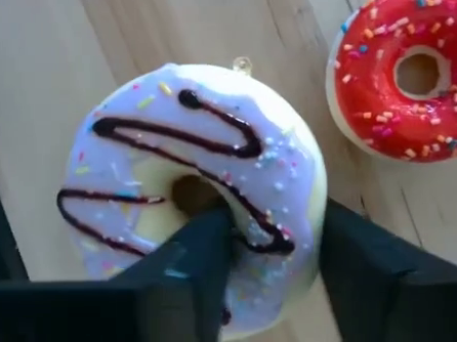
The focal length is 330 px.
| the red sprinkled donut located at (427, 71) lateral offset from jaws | right 4.0 centimeters |
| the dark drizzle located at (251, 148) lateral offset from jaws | left 0.9 centimeters |
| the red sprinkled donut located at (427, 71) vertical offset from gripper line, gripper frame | up 4.6 centimeters |
